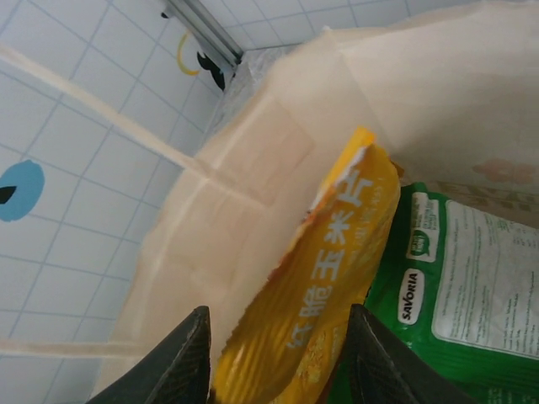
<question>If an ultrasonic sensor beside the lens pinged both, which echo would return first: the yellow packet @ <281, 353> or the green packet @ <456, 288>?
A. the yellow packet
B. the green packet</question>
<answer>A.</answer>
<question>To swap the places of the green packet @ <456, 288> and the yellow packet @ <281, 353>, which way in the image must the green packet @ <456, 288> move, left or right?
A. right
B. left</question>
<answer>B.</answer>
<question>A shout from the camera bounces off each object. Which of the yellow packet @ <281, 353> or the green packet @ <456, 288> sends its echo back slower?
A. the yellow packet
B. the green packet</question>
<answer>B.</answer>
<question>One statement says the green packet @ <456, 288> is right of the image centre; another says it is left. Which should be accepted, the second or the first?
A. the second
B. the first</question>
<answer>B.</answer>
